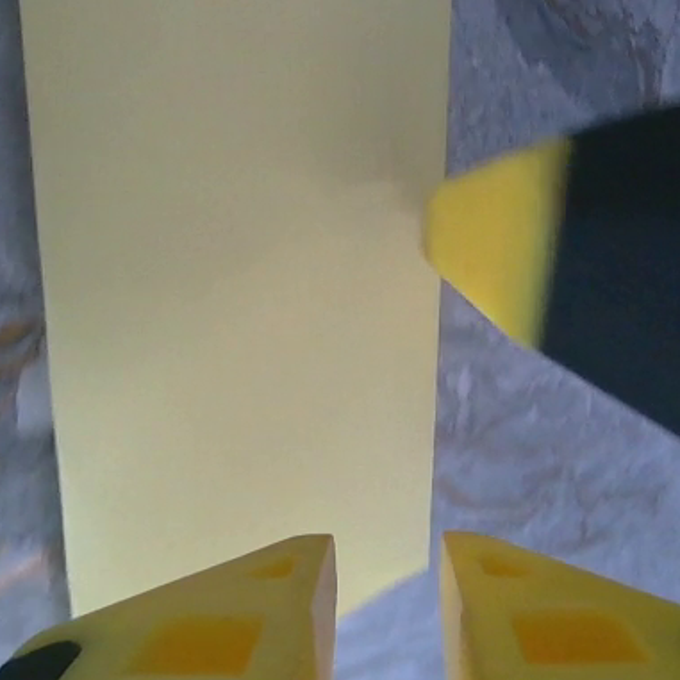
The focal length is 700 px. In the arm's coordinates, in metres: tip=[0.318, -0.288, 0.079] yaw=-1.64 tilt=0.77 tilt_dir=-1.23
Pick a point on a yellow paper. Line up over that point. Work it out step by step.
Yellow paper: pixel (236, 40)
Spot straight below the gripper: (175, 445)
Offset right in the picture: about 0.015 m
Offset up in the picture: about 0.079 m
Picture right, in the arm's axes = (cos(yaw), sin(yaw)) = (cos(-1.64), sin(-1.64)) = (-0.069, -0.998)
Picture up, in the arm's axes = (-sin(yaw), cos(yaw)) = (0.998, -0.069)
Move = offset right * picture right + offset up * picture up = 0.015 * (-0.069, -0.998) + 0.079 * (0.998, -0.069) = (0.078, -0.020) m
Target = tip + move = (0.318, -0.288) + (0.078, -0.020) = (0.396, -0.308) m
Distance to move = sqrt(0.078^2 + (-0.020)^2) = 0.081 m
Lined up already (within 0.02 m)? 0.081 >= 0.02, so no
